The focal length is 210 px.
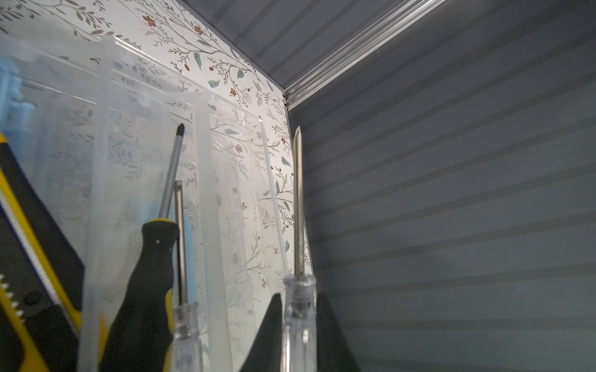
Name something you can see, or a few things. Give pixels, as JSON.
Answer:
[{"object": "yellow-and-black utility knife", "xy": [29, 257]}, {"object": "clear-handled screwdriver", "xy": [298, 225]}]

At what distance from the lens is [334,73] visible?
1.840 feet

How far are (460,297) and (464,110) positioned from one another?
301mm

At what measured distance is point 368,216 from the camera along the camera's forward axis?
0.445 metres

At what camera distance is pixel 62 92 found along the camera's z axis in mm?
194

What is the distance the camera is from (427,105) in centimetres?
41.4

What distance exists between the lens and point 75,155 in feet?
0.615

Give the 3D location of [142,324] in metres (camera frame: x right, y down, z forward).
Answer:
(-0.067, 0.056, 0.090)

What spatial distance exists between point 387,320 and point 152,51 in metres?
0.557

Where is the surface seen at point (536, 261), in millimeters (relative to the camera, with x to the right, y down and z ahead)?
(338, 99, 296)

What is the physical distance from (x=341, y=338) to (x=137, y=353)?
3.27 inches

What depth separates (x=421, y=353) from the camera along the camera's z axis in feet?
1.164

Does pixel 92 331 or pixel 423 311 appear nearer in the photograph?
pixel 92 331

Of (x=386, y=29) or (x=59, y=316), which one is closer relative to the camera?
(x=59, y=316)

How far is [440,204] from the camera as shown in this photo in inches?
14.69

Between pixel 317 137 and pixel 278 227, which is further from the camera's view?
pixel 317 137

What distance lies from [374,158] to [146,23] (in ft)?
1.452

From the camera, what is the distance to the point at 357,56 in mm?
526
